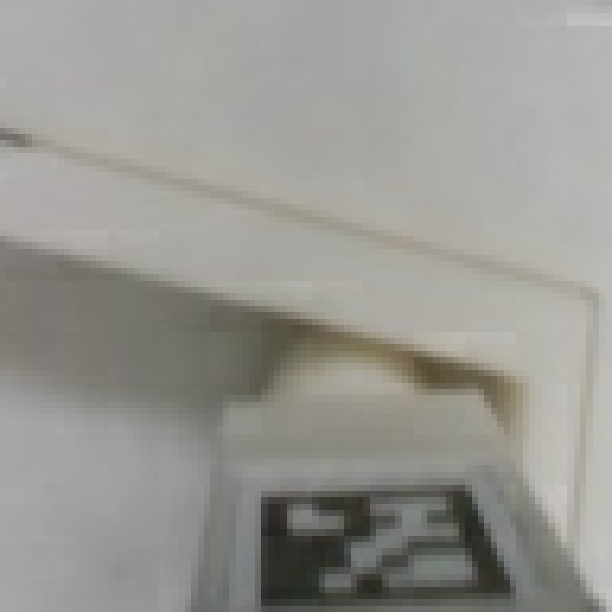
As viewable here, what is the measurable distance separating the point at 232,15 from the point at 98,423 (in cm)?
4.6

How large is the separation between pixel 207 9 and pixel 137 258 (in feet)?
0.061

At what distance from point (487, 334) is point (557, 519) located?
0.015 m

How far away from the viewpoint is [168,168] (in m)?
0.120

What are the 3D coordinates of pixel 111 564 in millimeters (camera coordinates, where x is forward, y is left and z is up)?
(149, 29, -21)

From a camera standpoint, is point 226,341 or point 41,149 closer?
point 41,149

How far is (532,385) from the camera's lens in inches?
4.80

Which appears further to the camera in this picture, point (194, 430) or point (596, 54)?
point (194, 430)

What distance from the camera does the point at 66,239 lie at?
4.72 inches

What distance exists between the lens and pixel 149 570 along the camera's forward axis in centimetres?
14.9

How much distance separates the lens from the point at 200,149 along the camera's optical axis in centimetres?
11.9

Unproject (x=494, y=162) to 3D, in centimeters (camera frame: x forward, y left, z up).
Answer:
(12.0, -2.3, 1.0)

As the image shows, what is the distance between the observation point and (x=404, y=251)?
12.0cm

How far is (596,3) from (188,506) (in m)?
0.070

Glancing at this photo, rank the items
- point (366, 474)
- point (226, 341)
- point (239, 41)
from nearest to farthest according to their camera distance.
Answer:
1. point (366, 474)
2. point (239, 41)
3. point (226, 341)

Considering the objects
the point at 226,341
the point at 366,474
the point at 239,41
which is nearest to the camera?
the point at 366,474

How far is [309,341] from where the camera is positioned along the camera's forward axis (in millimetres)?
130

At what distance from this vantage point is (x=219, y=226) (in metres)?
0.120

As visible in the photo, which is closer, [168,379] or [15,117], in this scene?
[15,117]

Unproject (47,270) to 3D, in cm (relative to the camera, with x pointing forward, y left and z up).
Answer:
(14.6, 3.7, 0.3)

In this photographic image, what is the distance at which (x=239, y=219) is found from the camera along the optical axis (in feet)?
0.393

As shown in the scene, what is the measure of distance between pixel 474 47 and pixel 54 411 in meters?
0.069
